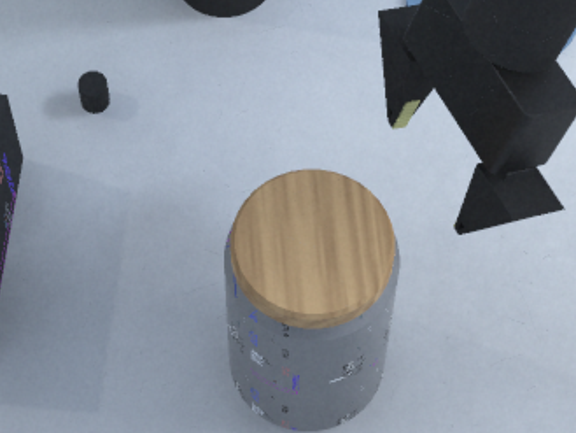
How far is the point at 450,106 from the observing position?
2.859 ft

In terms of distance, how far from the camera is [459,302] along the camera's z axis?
100.5cm

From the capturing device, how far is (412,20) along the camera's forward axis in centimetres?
88.5

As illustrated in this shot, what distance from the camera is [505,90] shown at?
834 millimetres

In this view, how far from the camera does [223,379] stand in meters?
0.985
